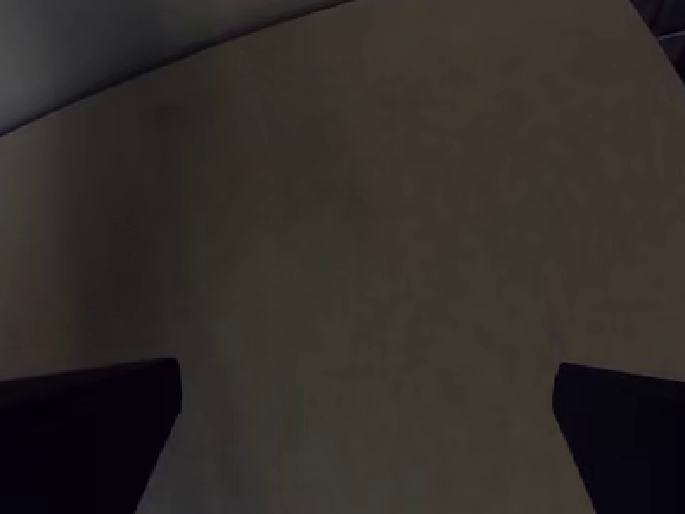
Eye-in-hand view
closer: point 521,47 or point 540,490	point 540,490
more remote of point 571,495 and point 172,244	point 172,244
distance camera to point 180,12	350mm
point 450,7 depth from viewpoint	353mm
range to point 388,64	344mm
